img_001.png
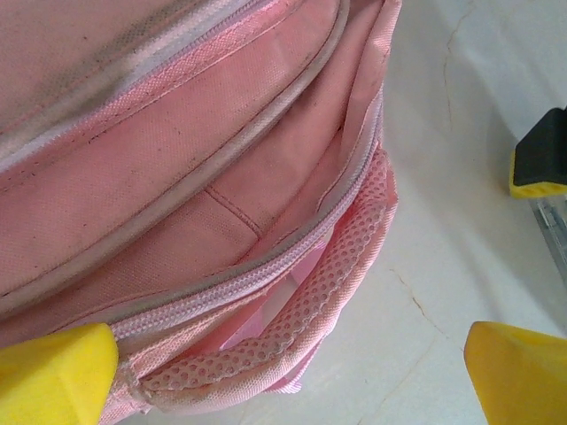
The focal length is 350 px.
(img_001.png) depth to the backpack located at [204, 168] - 11.7 centimetres
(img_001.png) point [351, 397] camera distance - 18.9 centimetres
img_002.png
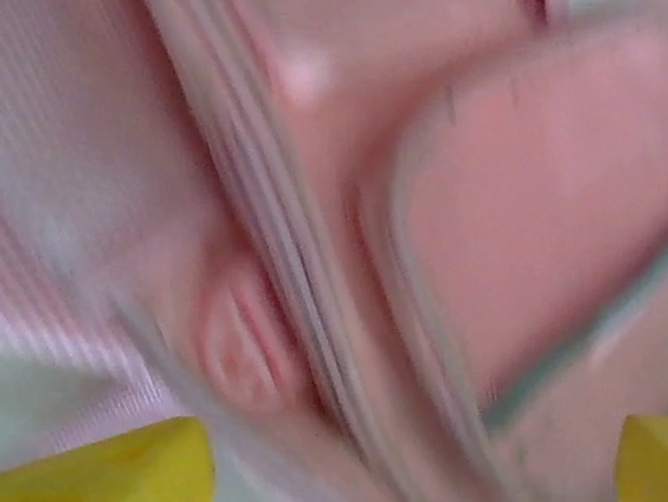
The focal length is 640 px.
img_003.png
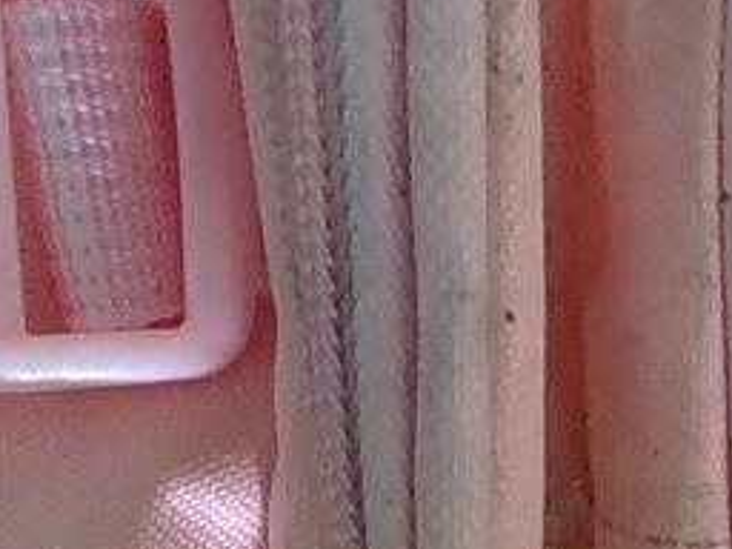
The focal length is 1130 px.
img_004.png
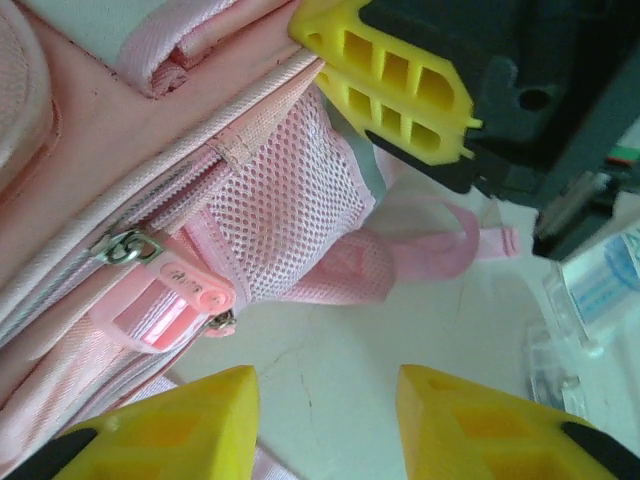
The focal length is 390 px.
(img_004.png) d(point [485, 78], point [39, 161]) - 11.8 centimetres
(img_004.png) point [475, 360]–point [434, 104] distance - 24.8 centimetres
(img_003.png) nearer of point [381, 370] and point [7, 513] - point [381, 370]
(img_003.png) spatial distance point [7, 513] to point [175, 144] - 4.1 centimetres
